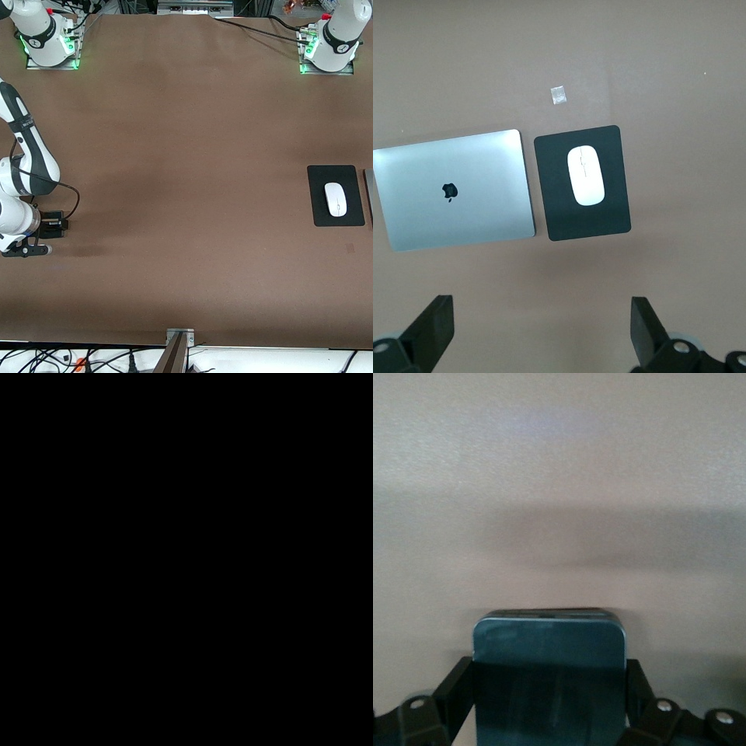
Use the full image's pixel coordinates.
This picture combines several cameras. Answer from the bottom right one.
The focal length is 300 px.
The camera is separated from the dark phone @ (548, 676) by 143 millimeters.
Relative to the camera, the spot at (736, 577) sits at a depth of 148 millimeters.
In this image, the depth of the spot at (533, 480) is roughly 142 millimeters.
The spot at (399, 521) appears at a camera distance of 148 millimeters.
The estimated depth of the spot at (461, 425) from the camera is 138 millimeters.
